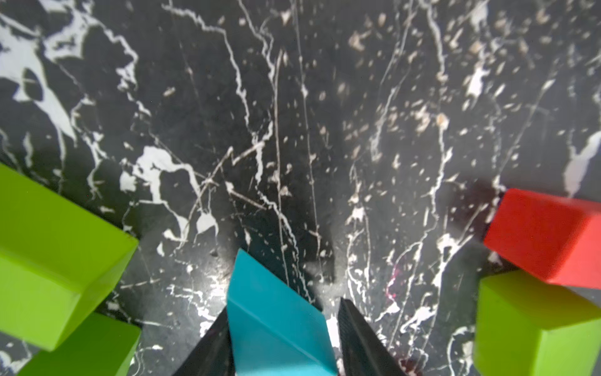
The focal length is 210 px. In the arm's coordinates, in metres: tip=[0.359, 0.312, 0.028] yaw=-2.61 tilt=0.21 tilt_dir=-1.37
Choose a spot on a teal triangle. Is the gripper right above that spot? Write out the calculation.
Teal triangle: pixel (276, 326)
Spot straight below the gripper: (294, 309)
Offset right in the image ≈ -0.008 m
Offset up in the image ≈ 0.010 m, after correcting for the viewing angle (in raw pixels, the point is below the landing spot)
Image right, in the arm's axes = (cos(yaw), sin(yaw)) = (cos(-2.61), sin(-2.61)) = (-0.862, -0.507)
Image up, in the arm's axes = (-sin(yaw), cos(yaw)) = (0.507, -0.862)
Move = offset right × image right + offset up × image up = -0.008 × (-0.862, -0.507) + 0.010 × (0.507, -0.862) = (0.012, -0.005) m
New position = tip + move = (0.359, 0.312) + (0.012, -0.005) = (0.371, 0.307) m
Length of the move = √(0.012² + (-0.005)²) = 0.013 m
Lined up (within 0.02 m)? 0.013 < 0.02, so yes
